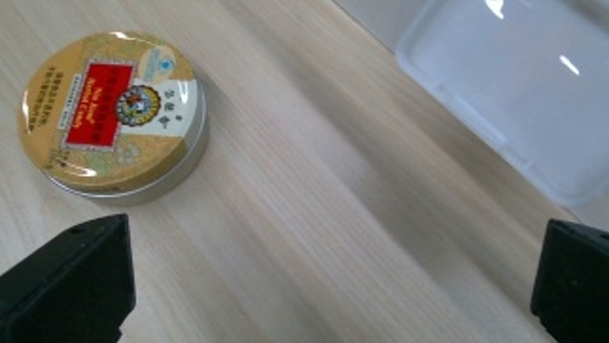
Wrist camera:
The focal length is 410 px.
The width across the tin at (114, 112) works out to 7 cm.
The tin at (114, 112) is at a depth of 16 cm.
